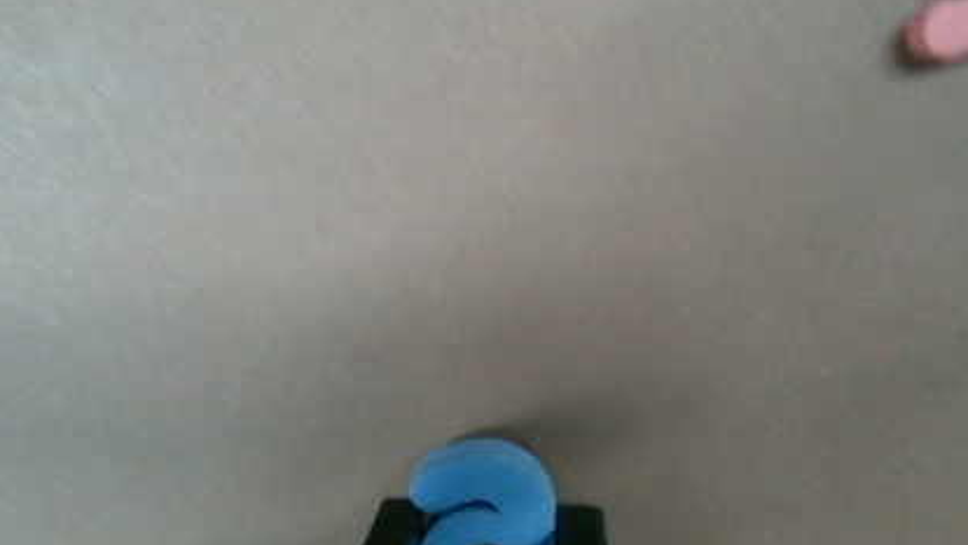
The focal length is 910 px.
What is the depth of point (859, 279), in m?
0.149
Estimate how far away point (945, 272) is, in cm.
14.8
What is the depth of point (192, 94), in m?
0.149
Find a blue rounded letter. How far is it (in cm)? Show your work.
Position in the image: (482, 534)
Edges: (422, 544), (554, 530)
Size in pixels = √((554 - 422)² + (544 - 530)²) = 133 px
Actual size ≈ 2.2 cm
Distance = focal length × actual size / size in pixels = 910 × 2.2 / 133 = 15.1 cm
